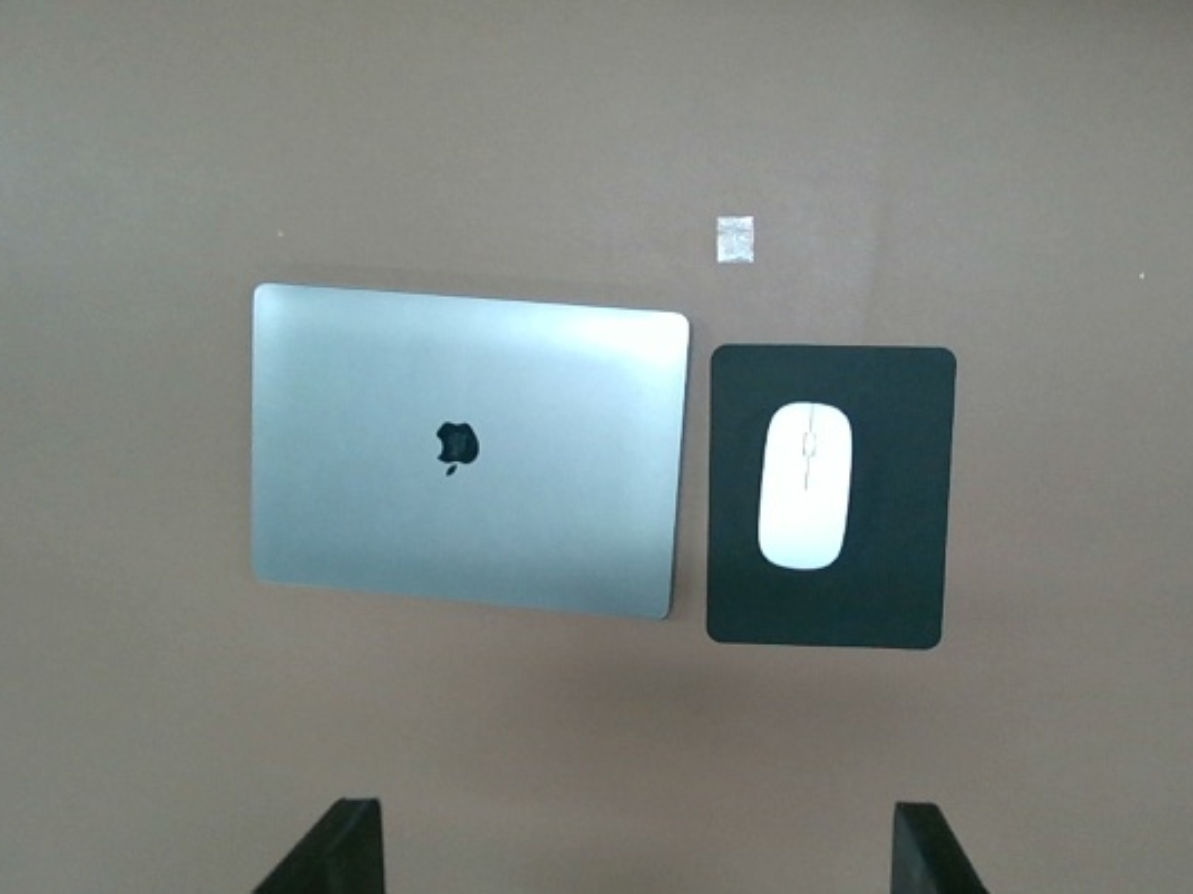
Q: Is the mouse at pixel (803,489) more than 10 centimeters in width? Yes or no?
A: no
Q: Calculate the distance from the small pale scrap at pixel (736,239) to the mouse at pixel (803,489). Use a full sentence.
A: Measured in 3D, the distance from the small pale scrap at pixel (736,239) to the mouse at pixel (803,489) is 17.3 centimeters.
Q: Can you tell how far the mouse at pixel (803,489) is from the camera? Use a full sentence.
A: The distance between the lens and the mouse at pixel (803,489) is 59.2 centimeters.
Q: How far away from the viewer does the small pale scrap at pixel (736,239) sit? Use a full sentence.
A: The small pale scrap at pixel (736,239) sits 57.5 centimeters from the camera.
